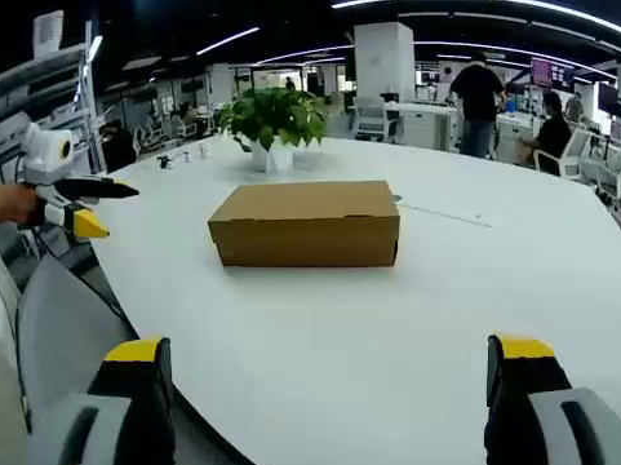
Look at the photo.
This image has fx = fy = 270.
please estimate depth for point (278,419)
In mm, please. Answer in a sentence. From the viewpoint of this photo, point (278,419) is 223 mm away.
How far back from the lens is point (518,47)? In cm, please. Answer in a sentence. The distance from the camera to point (518,47) is 352.9 cm.
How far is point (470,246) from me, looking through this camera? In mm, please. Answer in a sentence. Point (470,246) sits 437 mm from the camera.
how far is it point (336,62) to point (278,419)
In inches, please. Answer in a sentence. The distance from point (336,62) to point (278,419) is 254.9 in.
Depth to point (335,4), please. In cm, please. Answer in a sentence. From the lens, point (335,4) is about 337.3 cm away.
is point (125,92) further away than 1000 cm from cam no
